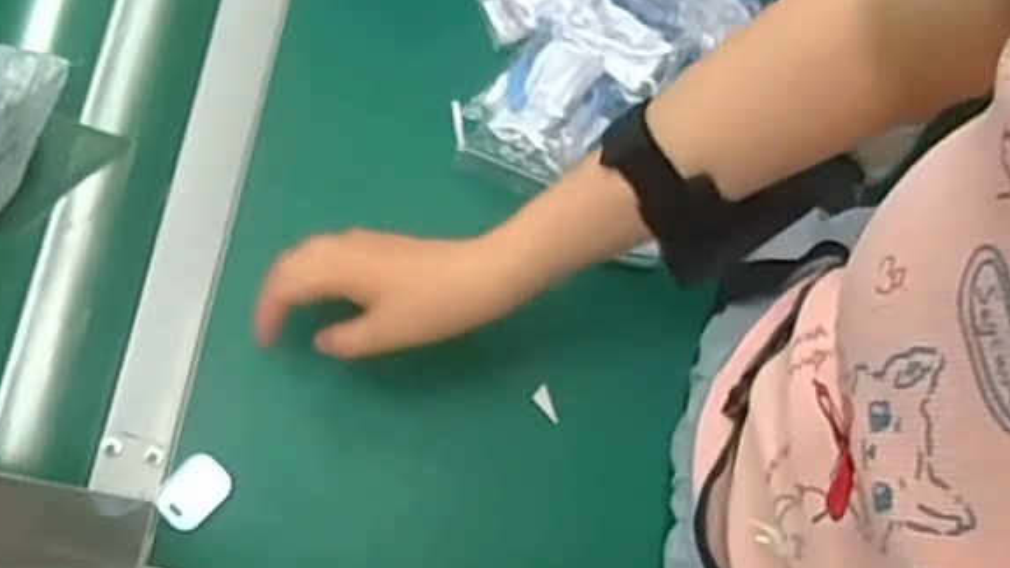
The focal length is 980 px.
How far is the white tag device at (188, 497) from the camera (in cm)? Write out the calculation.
Edges: (221, 464), (166, 521)
Physical size ≈ 4.4 cm
Size in pixels = √((221 − 166)² + (521 − 464)²) = 79 px
Distance = focal length × physical size / size in pixels = 980 × 4.4 / 79 = 54.6 cm
